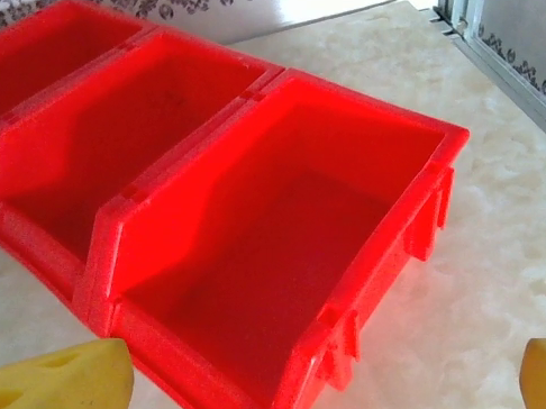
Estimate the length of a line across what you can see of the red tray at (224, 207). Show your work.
Real span ≈ 18.1 cm
Edge pixels: (91, 326), (312, 76)
Apparent span = √((312 − 91)² + (326 − 76)²) = 334 px
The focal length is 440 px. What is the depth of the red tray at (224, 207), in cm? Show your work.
Depth = focal length × real span / apparent span = 440 × 18.1 / 334 = 23.8 cm
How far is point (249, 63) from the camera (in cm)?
28.5
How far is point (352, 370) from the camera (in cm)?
22.9
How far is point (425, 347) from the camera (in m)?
0.23
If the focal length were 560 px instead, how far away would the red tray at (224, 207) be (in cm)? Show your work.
Depth = focal length × real span / apparent span = 560 × 18.1 / 334 = 30.3 cm
